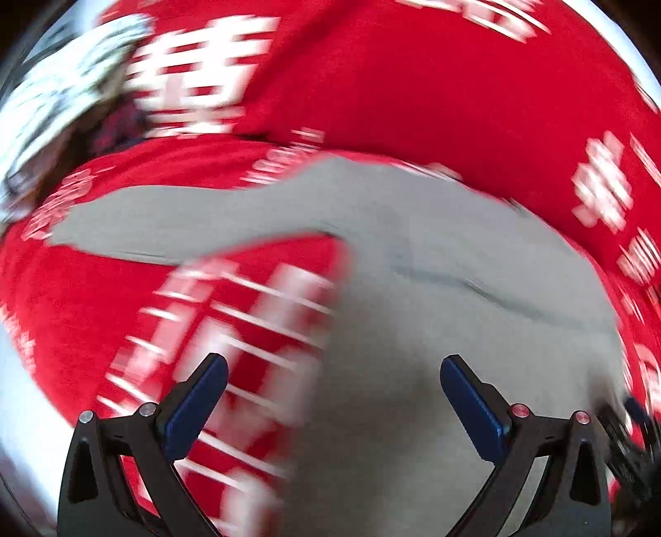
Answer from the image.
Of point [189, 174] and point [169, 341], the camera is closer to point [169, 341].
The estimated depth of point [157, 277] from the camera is 19.2 cm.
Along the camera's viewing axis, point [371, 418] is 13.2 cm out.
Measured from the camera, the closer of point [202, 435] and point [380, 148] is point [202, 435].
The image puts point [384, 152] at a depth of 38.3 cm.
